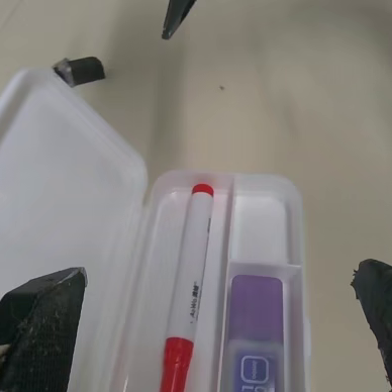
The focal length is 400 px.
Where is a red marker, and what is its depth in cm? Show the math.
Location: (185, 304)
Edge pixels: (173, 297), (198, 301)
Size in pixels = sqrt((198 - 173)**2 + (301 - 297)**2) = 25 px
Real size ~ 1.3 cm
Depth = focal length * real size / size in pixels = 400 * 1.3 / 25 = 20.8 cm
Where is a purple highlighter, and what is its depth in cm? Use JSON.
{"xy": [256, 378], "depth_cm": 17.0}
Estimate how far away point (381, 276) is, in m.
0.090
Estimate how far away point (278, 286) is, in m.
0.196
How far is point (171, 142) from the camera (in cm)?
27.0
